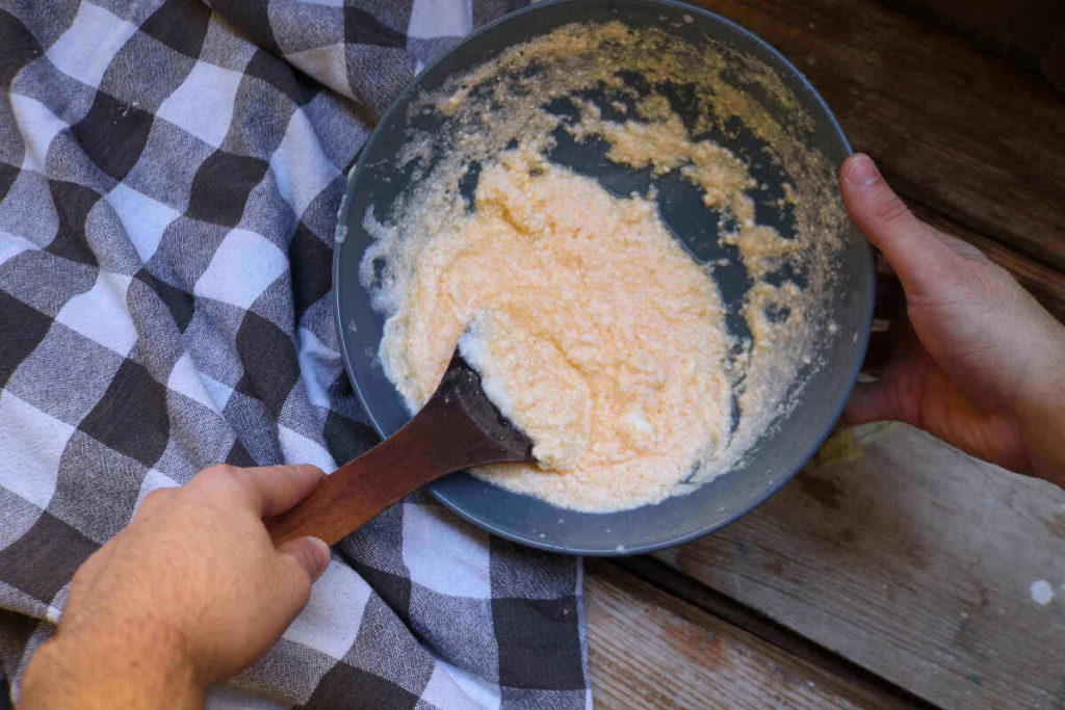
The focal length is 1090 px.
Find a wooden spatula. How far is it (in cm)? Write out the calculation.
Position in the image: (409, 459)
Opposite edges: (275, 541), (496, 409)
Size in pixels = sqrt((496 - 275)^2 + (541 - 409)^2) = 257 px
Real size ≈ 12.5 cm
Distance = focal length * real size / size in pixels = 1090 * 12.5 / 257 = 53.0 cm
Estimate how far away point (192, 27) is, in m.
0.588
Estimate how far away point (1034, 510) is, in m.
0.582
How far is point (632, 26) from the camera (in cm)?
55.5
